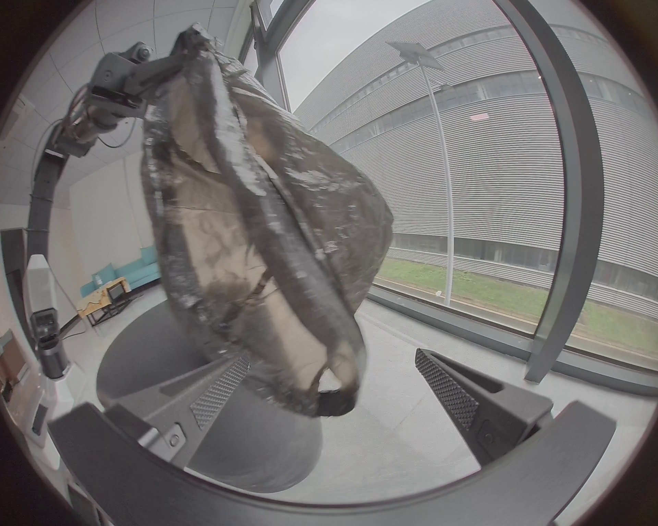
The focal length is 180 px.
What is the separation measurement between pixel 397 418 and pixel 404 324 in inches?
15.20

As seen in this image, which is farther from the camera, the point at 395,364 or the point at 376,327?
the point at 376,327

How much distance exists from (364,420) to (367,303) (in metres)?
0.56

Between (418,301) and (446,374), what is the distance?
2.499 ft

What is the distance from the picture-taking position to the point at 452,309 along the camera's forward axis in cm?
61.5

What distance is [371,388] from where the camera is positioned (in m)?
0.46

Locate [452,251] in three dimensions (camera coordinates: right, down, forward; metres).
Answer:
(0.464, -0.046, 0.580)

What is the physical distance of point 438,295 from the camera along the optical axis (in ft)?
2.27

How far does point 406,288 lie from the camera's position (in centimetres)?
80.2

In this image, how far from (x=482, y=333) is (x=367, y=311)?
1.621ft

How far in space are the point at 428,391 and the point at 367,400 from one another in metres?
0.18

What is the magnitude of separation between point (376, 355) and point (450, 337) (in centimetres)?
28.9

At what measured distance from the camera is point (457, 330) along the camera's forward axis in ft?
1.83

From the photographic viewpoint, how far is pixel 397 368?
0.51 metres

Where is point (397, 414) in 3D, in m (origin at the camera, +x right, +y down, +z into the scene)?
(0.185, 0.404, 0.367)

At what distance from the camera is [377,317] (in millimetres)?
761

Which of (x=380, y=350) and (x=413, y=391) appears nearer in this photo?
(x=413, y=391)

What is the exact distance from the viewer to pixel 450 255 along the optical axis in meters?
0.59

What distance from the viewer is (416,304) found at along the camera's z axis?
0.72 meters

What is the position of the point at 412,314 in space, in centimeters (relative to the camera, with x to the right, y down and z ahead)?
(36.8, 22.3, 71.6)
